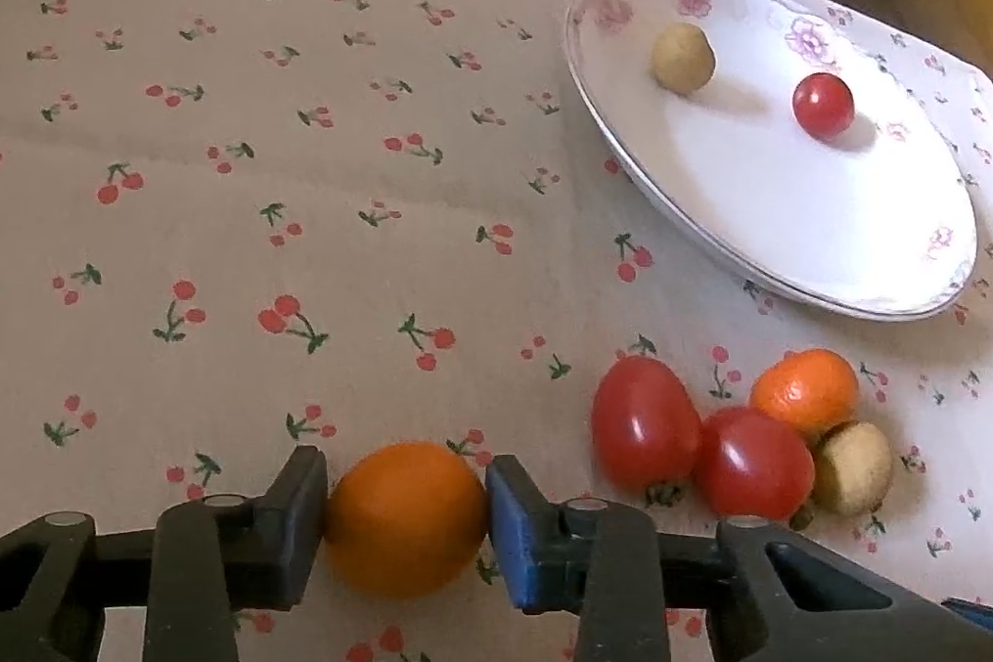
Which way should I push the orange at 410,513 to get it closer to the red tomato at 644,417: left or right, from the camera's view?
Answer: right
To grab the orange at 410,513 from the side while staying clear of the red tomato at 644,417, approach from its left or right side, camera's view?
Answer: left
